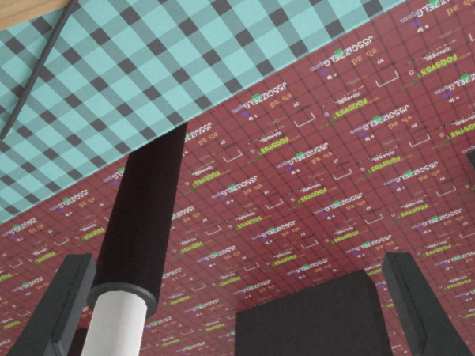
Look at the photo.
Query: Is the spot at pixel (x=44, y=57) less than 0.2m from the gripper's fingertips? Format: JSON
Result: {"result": false}
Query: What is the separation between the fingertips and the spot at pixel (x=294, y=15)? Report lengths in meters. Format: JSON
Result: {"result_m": 0.265}
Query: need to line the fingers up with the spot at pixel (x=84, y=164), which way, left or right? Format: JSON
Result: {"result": "left"}
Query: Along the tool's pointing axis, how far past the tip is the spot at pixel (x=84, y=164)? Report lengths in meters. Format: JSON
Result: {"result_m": 0.287}
